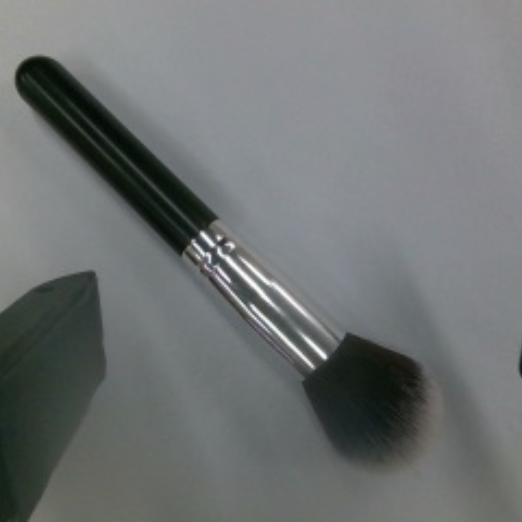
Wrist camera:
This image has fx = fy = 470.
Q: Does dragging the glossy black handle rightward take it away from the middle of the image?
A: No.
Q: Which direction, left or right, would you tug the glossy black handle to get it farther from the middle of the image?
A: Left.
